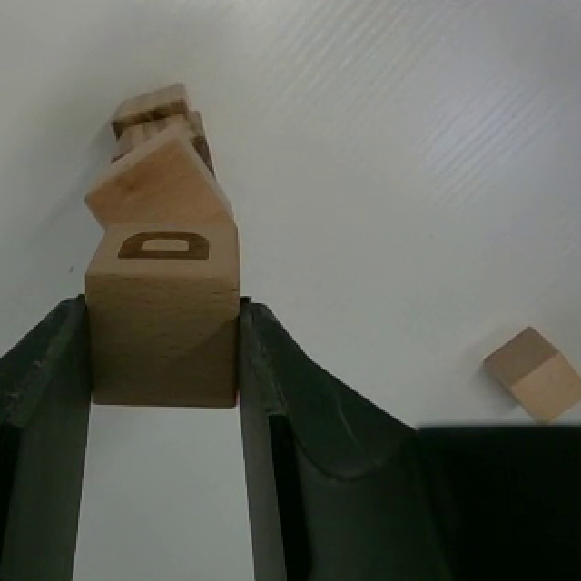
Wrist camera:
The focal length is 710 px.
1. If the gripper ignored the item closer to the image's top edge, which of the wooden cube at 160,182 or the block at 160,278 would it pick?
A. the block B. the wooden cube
A
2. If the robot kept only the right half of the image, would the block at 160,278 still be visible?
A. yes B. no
B
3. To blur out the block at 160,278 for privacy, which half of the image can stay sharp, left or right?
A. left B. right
B
